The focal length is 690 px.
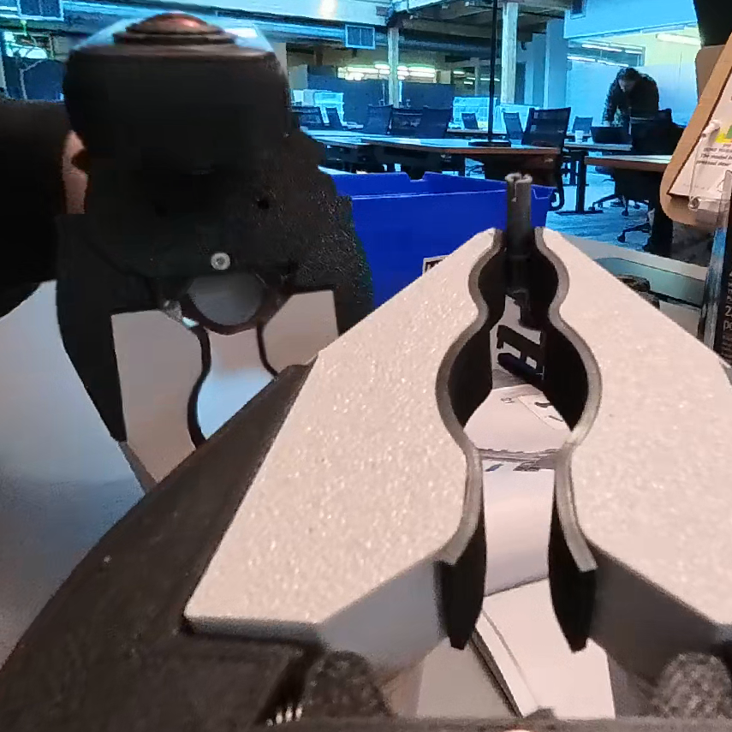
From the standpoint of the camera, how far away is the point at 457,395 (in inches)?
3.83

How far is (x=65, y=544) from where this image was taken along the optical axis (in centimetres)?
30.9

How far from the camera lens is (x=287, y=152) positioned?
0.765ft

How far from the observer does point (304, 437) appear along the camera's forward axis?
88 millimetres

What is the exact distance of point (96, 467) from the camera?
36.9cm

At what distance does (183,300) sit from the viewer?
0.831ft

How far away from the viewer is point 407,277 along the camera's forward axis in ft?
2.004

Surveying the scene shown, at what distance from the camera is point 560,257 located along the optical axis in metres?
0.114
